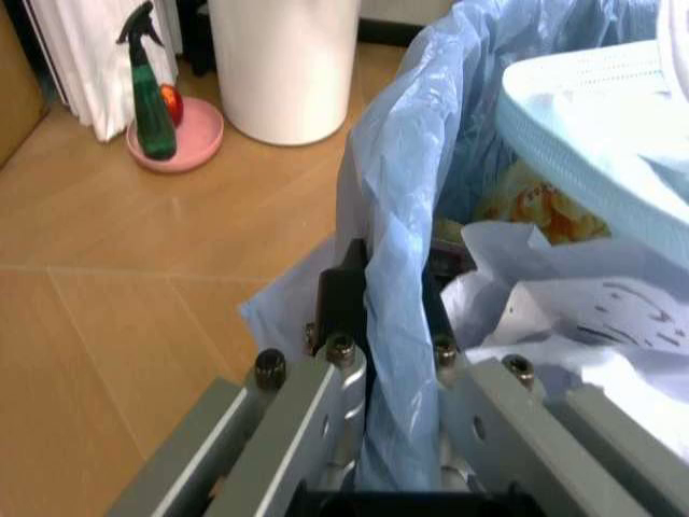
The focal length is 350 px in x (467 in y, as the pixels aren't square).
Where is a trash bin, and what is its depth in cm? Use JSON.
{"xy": [283, 51], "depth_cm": 71.3}
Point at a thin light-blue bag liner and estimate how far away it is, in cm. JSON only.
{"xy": [424, 153], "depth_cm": 10.2}
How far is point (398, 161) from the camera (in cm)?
10.2
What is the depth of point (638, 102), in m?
0.121
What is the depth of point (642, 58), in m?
0.128
